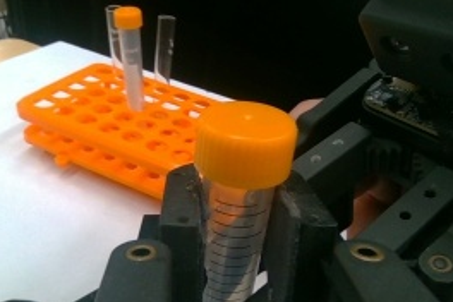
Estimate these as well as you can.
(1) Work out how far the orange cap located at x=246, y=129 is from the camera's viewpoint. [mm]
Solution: Somewhere near 80 millimetres.
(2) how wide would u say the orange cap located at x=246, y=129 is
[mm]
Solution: The orange cap located at x=246, y=129: about 22 millimetres.
